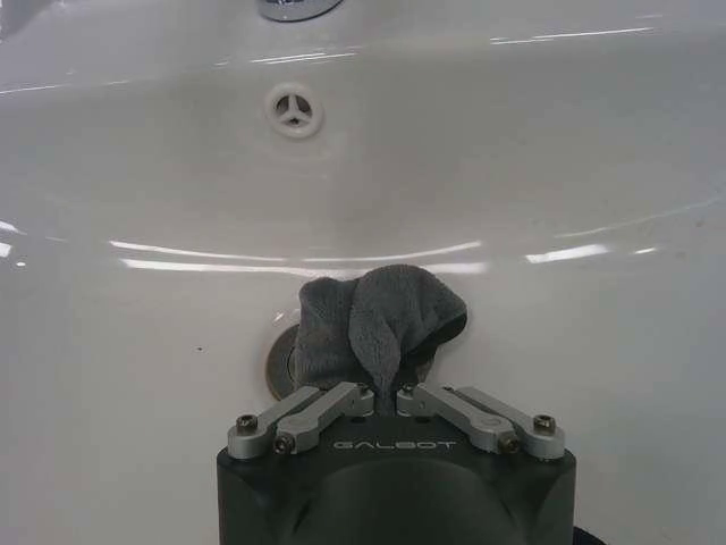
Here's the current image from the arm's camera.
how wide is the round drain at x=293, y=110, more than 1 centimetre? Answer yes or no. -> yes
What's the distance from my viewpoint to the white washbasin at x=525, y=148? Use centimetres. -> I'd say 21.7 centimetres.
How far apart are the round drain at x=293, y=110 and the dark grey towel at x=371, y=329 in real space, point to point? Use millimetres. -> Approximately 115 millimetres.
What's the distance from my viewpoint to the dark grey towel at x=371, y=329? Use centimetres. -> I'd estimate 18.6 centimetres.
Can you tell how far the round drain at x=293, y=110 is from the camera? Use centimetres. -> Roughly 21.8 centimetres from the viewpoint.
